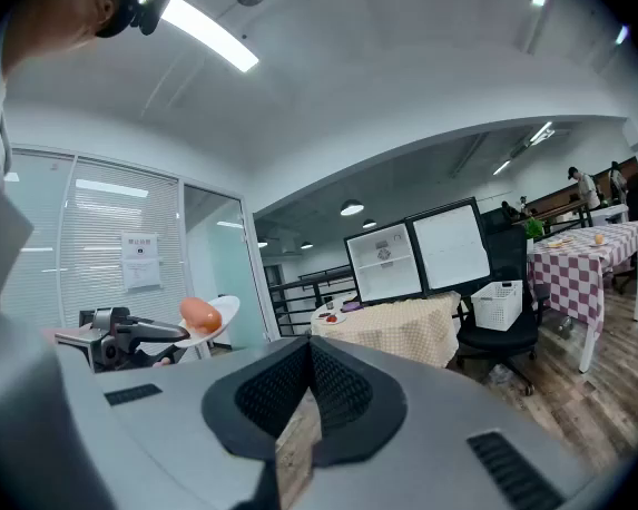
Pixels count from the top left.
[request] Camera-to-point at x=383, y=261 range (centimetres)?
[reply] Approx. 112 cm.
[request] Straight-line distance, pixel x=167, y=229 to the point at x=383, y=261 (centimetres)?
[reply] Approx. 183 cm.
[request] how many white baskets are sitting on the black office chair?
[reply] There's one.
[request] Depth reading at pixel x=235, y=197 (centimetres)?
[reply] Approx. 208 cm.
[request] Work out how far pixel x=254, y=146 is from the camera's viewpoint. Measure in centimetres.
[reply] Approx. 233 cm.
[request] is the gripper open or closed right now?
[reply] It looks closed or nearly so, with the dark fingertips meeting at the far end.
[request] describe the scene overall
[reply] A wrist or gripper camera looks out over a bright, white-walled indoor space with a wood-look floor. There are tables with checkered cloths, a black office chair holding a white basket, and a glass partition with blinds on the left. A few people are in the background on the right.
